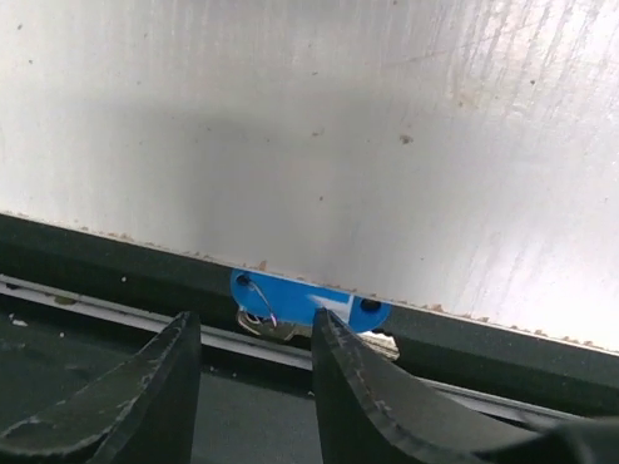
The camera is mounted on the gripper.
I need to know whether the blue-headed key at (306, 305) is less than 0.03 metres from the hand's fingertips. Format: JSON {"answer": true}
